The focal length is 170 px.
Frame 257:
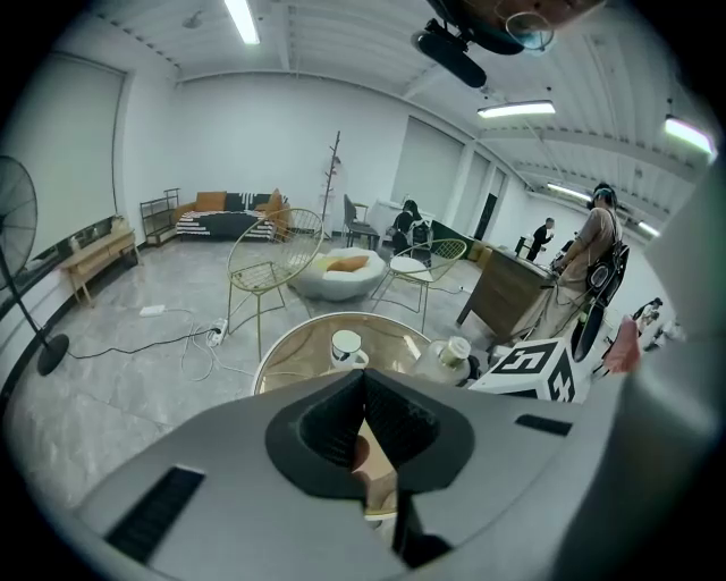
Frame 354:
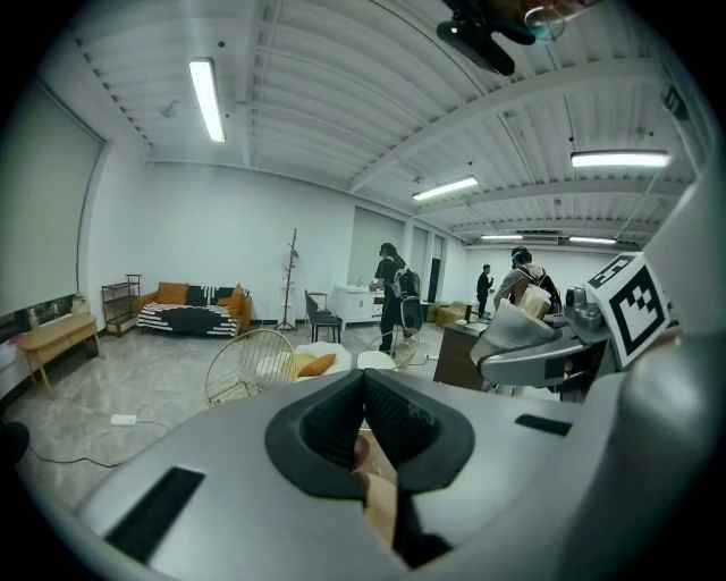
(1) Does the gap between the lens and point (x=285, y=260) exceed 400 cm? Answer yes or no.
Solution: No.
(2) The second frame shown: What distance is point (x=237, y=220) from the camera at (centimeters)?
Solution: 237.9
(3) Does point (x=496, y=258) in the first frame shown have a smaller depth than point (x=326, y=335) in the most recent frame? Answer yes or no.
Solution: Yes.
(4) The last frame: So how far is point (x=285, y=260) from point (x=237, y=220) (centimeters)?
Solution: 106.5
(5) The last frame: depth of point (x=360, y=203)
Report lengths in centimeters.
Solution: 353.9
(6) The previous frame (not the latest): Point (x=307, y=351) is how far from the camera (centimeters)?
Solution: 54.0
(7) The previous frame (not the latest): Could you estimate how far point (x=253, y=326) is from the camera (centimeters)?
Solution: 102.5
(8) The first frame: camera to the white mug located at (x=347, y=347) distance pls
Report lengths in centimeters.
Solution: 39.8
